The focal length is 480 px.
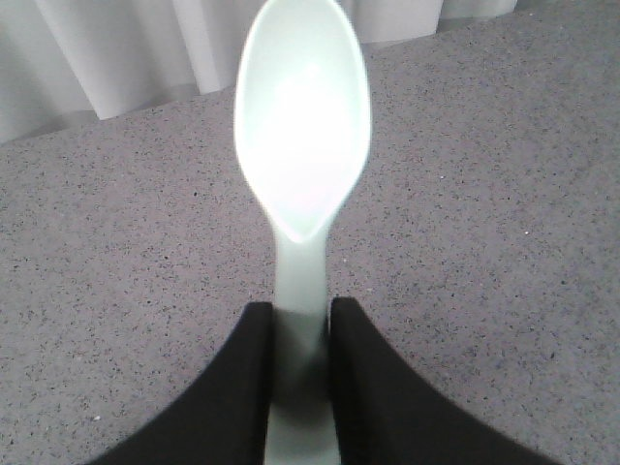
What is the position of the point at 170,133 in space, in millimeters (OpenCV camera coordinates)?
(-148, -92, 551)

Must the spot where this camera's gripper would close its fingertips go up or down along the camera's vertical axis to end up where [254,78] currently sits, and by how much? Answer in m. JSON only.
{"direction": "up", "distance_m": 0.071}

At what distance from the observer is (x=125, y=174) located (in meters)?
0.523

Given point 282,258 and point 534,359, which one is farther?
point 534,359

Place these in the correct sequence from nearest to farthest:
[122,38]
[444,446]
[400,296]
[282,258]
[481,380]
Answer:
[444,446], [282,258], [481,380], [400,296], [122,38]

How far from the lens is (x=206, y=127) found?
1.815 feet

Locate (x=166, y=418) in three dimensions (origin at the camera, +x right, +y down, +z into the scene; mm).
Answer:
(-19, 30, 70)

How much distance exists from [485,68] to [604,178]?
7.33 inches

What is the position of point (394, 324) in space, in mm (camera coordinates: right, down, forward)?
(84, 98, 425)

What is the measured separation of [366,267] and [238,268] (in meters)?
0.121

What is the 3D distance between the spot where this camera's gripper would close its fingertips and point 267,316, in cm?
1.7

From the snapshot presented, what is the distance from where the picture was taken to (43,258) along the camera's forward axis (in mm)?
475

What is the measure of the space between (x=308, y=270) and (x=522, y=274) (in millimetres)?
388

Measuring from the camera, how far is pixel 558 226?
1.530 feet

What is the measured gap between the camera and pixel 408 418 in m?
0.070

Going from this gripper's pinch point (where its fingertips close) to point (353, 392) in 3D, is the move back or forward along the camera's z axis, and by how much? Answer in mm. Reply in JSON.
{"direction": "back", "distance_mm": 33}

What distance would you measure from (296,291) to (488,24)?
621 mm

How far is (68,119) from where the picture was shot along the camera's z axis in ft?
1.904

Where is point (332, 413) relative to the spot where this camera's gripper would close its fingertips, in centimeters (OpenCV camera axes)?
(0.7, 1.6, -0.8)

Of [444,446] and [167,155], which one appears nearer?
[444,446]

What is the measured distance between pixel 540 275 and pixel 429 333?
118mm

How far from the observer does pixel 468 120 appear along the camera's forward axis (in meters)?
0.540

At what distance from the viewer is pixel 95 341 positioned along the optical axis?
429mm

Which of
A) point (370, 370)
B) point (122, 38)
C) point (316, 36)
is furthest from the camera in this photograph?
point (122, 38)

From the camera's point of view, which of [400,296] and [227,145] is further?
[227,145]

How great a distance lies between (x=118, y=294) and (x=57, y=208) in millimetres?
127

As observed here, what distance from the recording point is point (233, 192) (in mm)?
504
